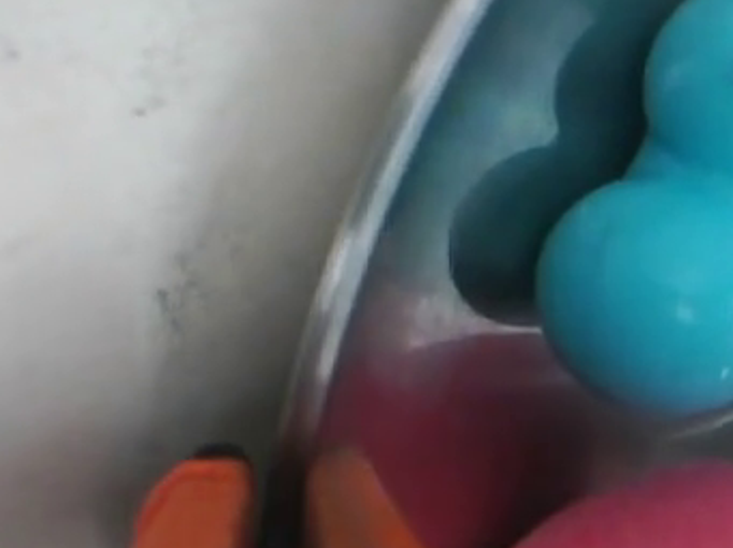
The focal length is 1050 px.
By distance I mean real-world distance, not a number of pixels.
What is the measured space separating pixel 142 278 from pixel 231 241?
1.1 cm

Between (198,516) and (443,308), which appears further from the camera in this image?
(443,308)

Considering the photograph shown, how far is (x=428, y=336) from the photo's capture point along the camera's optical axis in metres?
0.129

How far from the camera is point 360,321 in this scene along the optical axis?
4.80 inches

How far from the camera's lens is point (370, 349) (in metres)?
0.124

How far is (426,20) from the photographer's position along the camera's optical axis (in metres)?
0.119

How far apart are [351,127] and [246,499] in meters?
0.043

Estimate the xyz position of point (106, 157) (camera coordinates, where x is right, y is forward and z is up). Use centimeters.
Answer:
(-2.6, 10.4, 1.2)

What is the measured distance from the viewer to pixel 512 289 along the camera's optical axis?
0.440 ft

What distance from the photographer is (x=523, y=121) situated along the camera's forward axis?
0.126 metres

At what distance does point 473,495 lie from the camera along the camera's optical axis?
14.1 centimetres

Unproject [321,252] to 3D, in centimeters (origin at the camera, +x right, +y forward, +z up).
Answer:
(-0.5, 12.3, 0.2)

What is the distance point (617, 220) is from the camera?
120mm

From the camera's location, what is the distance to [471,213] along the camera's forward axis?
12.7 centimetres

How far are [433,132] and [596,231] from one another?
0.021 m

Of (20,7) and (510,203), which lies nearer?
(20,7)

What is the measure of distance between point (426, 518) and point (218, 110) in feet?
0.198

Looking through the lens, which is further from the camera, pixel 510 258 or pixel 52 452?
pixel 510 258

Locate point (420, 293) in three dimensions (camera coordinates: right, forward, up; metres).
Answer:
(0.006, 0.126, -0.002)

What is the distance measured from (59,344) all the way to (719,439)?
103 mm
